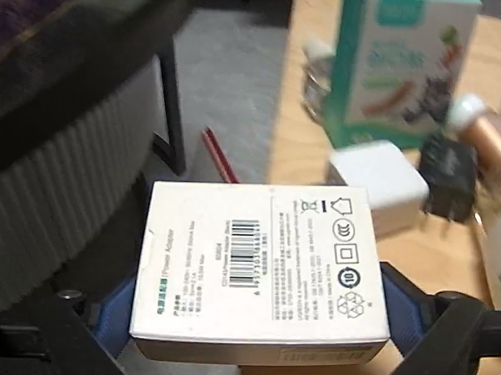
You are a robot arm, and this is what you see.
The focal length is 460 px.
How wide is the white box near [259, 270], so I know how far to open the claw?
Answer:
7.2 centimeters
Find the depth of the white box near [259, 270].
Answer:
13.0 centimeters
